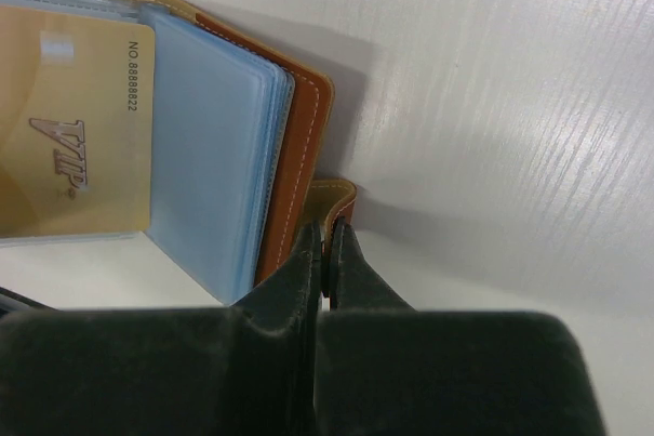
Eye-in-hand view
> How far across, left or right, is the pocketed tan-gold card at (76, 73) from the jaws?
Left by 80mm.
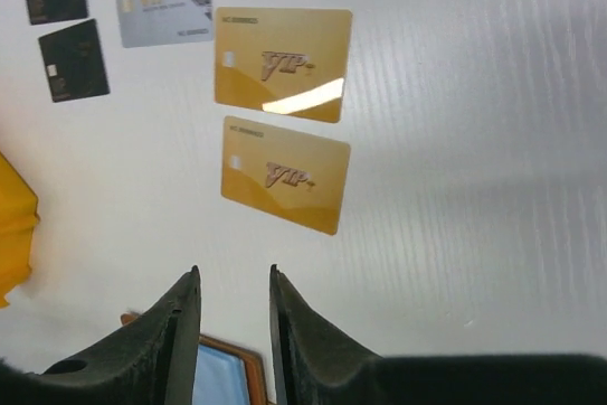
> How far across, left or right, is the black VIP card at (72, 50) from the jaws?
Left by 135mm.
